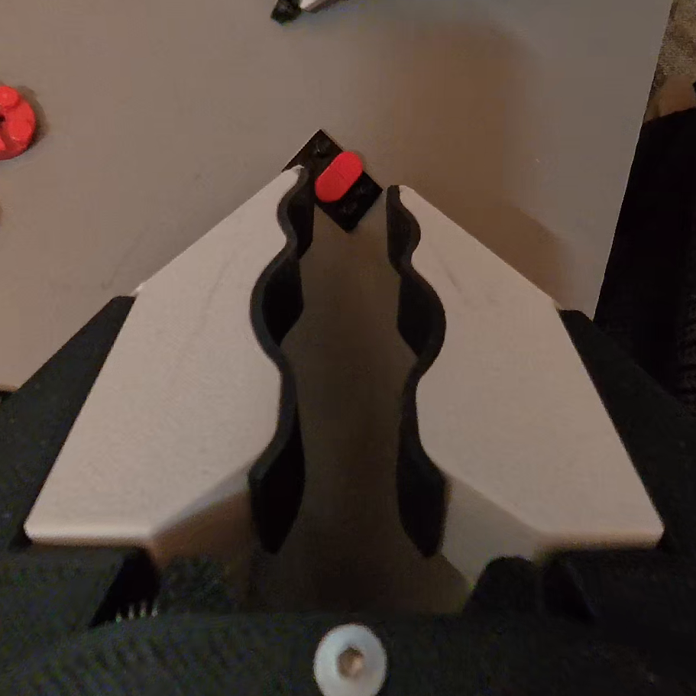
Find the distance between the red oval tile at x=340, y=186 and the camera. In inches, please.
6.2 inches.

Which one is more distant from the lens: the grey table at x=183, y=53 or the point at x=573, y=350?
Looks like the grey table at x=183, y=53.

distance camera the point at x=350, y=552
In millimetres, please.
Estimated at 159 millimetres.

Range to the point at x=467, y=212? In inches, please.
Maybe 7.1 inches.

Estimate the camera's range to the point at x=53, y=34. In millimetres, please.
134 millimetres.

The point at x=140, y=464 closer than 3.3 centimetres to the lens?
no

